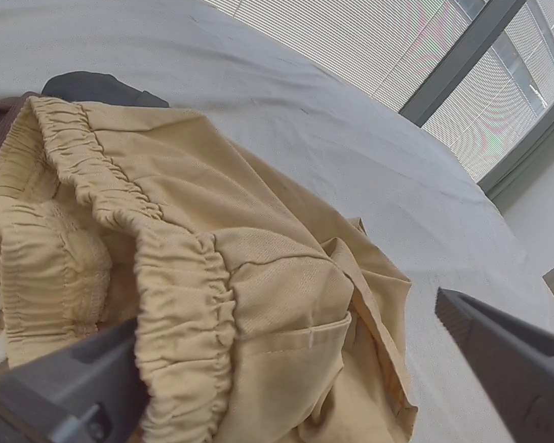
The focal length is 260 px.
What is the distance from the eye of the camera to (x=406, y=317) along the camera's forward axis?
0.295 m

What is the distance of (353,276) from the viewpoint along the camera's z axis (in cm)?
19.8

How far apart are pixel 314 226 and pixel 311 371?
0.146 metres

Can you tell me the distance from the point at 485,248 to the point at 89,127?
32.50 inches

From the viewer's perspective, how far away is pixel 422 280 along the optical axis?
1.167 feet

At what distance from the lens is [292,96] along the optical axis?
21.33 inches

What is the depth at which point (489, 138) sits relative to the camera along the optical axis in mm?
1418

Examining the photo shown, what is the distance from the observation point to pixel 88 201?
0.091m

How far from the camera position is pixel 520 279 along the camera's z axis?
0.594 meters

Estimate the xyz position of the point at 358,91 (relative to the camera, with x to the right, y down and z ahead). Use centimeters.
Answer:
(35.6, -56.7, 102.0)

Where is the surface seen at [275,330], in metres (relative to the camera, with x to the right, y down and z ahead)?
(-0.001, 0.036, 0.086)

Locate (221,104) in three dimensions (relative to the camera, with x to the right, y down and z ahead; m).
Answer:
(-0.088, -0.173, 0.367)

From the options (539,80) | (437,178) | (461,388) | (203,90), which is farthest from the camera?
(539,80)

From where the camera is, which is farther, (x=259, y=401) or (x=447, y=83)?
(x=447, y=83)

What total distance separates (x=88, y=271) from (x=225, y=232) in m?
0.052

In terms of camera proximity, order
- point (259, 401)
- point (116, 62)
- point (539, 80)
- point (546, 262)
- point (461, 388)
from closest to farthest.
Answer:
point (259, 401), point (461, 388), point (116, 62), point (539, 80), point (546, 262)

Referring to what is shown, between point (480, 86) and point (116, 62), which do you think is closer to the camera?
point (116, 62)

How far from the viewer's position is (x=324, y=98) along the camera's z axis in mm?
668

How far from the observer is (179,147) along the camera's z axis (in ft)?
0.536

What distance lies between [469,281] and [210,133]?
0.512 m

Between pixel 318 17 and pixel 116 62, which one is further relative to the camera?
pixel 318 17

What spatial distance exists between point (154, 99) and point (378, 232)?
34.0cm

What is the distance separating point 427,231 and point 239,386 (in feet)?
1.626
